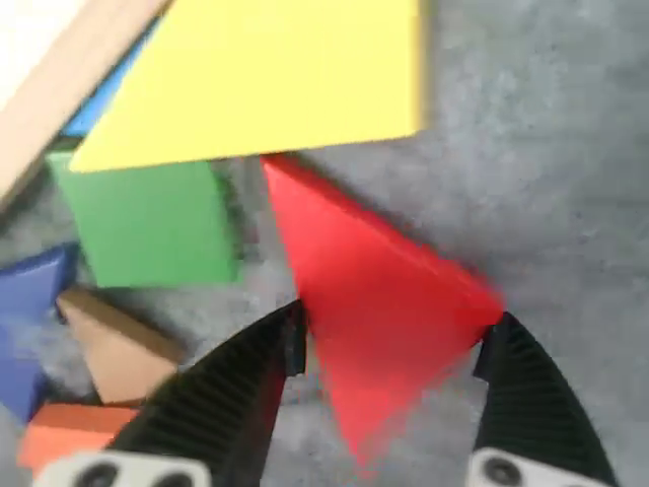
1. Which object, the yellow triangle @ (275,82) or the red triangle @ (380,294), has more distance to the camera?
the red triangle
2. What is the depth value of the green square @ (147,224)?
10.7 centimetres
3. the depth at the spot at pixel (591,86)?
9.3 centimetres
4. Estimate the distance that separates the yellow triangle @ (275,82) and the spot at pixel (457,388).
9.8 centimetres
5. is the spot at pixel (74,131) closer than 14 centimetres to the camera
yes
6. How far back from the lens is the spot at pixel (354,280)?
10.8 centimetres
